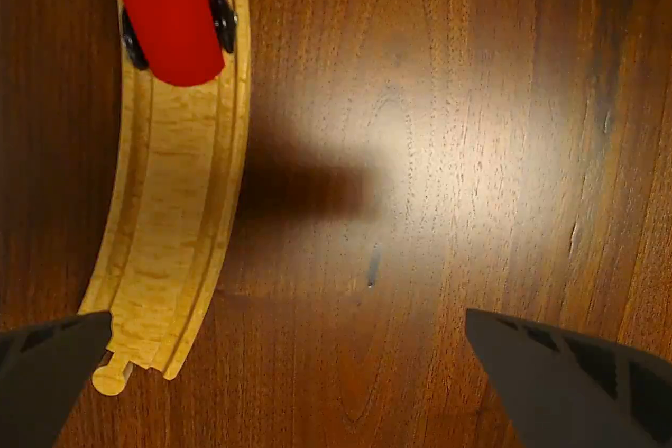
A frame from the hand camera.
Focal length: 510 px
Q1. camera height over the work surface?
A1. 6.8 in.

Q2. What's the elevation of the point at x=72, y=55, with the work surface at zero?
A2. 0.0 in.

